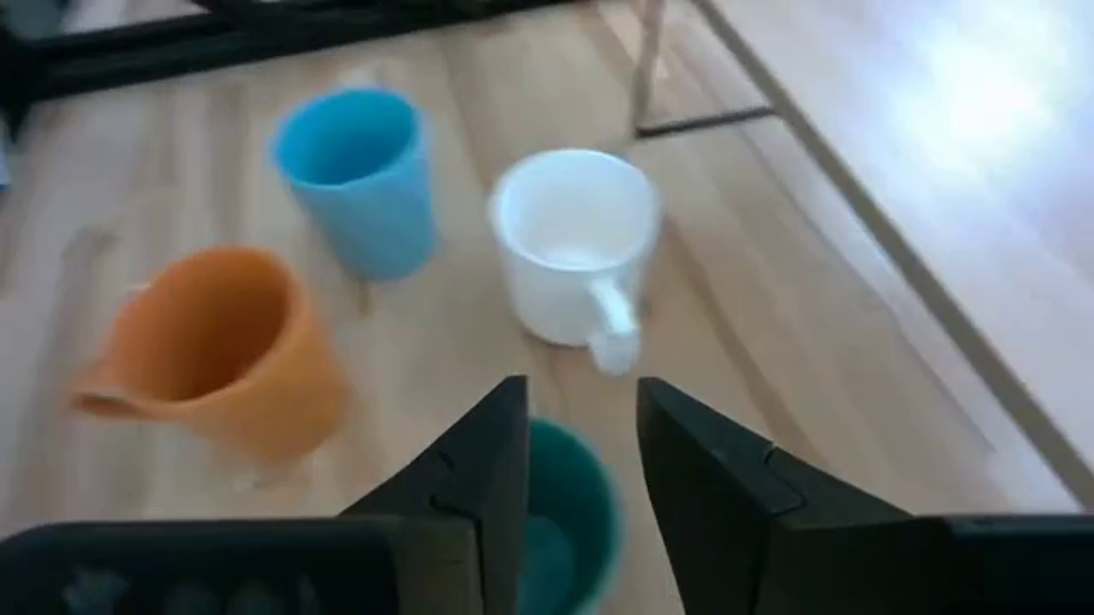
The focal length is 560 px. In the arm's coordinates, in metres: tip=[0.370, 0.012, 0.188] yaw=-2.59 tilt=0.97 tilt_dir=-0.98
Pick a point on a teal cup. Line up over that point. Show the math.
Teal cup: pixel (571, 521)
Where the gripper would land: (590, 536)
Error right in the picture ≈ -0.007 m
Error up in the picture ≈ 0.014 m
Picture right, in the arm's axes = (cos(yaw), sin(yaw)) = (cos(-2.59), sin(-2.59)) = (-0.852, -0.524)
Picture up, in the arm's axes = (-sin(yaw), cos(yaw)) = (0.524, -0.852)
Move = error right · picture right + error up · picture up = -0.007 · (-0.852, -0.524) + 0.014 · (0.524, -0.852) = (0.013, -0.008) m
New position = tip + move = (0.370, 0.012) + (0.013, -0.008) = (0.383, 0.004) m
Length of the move = √(0.013² + (-0.008)²) = 0.015 m
Lined up to begin with (within 0.02 m)? 0.015 < 0.02, so yes
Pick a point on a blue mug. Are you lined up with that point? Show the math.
Blue mug: pixel (351, 156)
Where the gripper would land: (590, 536)
Error right in the picture ≈ -0.145 m
Error up in the picture ≈ 0.241 m
Picture right, in the arm's axes = (cos(yaw), sin(yaw)) = (cos(-2.59), sin(-2.59)) = (-0.852, -0.524)
Picture up, in the arm's axes = (-sin(yaw), cos(yaw)) = (0.524, -0.852)
Move = error right · picture right + error up · picture up = -0.145 · (-0.852, -0.524) + 0.241 · (0.524, -0.852) = (0.250, -0.129) m
New position = tip + move = (0.370, 0.012) + (0.250, -0.129) = (0.620, -0.117) m
Length of the move = √(0.250² + (-0.129)²) = 0.281 m
Lined up (within 0.02 m)? 0.281 ≥ 0.02, so no
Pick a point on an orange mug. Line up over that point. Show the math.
Orange mug: pixel (217, 361)
Where the gripper would land: (590, 536)
Error right in the picture ≈ -0.197 m
Error up in the picture ≈ 0.099 m
Picture right, in the arm's axes = (cos(yaw), sin(yaw)) = (cos(-2.59), sin(-2.59)) = (-0.852, -0.524)
Picture up, in the arm's axes = (-sin(yaw), cos(yaw)) = (0.524, -0.852)
Move = error right · picture right + error up · picture up = -0.197 · (-0.852, -0.524) + 0.099 · (0.524, -0.852) = (0.220, 0.019) m
New position = tip + move = (0.370, 0.012) + (0.220, 0.019) = (0.590, 0.031) m
Length of the move = √(0.220² + 0.019²) = 0.221 m
Lined up to begin with (within 0.02 m)? 0.221 ≥ 0.02, so no
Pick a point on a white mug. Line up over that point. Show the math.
White mug: pixel (575, 204)
Where the gripper would land: (590, 536)
Error right in the picture ≈ -0.001 m
Error up in the picture ≈ 0.186 m
Picture right, in the arm's axes = (cos(yaw), sin(yaw)) = (cos(-2.59), sin(-2.59)) = (-0.852, -0.524)
Picture up, in the arm's axes = (-sin(yaw), cos(yaw)) = (0.524, -0.852)
Move = error right · picture right + error up · picture up = -0.001 · (-0.852, -0.524) + 0.186 · (0.524, -0.852) = (0.098, -0.158) m
New position = tip + move = (0.370, 0.012) + (0.098, -0.158) = (0.468, -0.146) m
Length of the move = √(0.098² + (-0.158)²) = 0.186 m
Lined up to begin with (within 0.02 m)? 0.186 ≥ 0.02, so no
